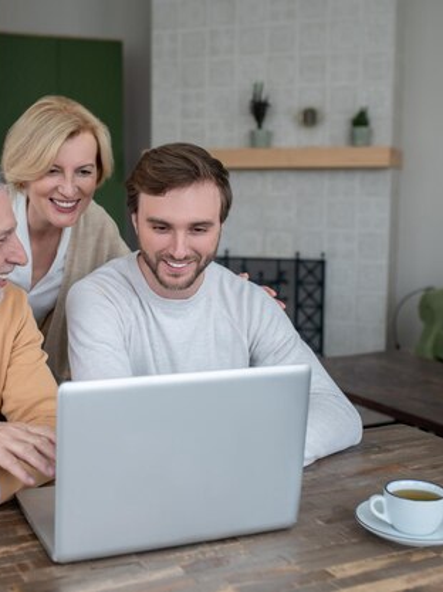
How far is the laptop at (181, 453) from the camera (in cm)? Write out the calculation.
Edges: (16, 495), (303, 473)
Actual span ≈ 38.1 cm
Span in pixels = √((303 - 16)² + (495 - 473)²) = 288 px
Focal length ≈ 860 px
Distance from the camera = focal length × actual span / span in pixels = 860 × 38.1 / 288 = 113.8 cm
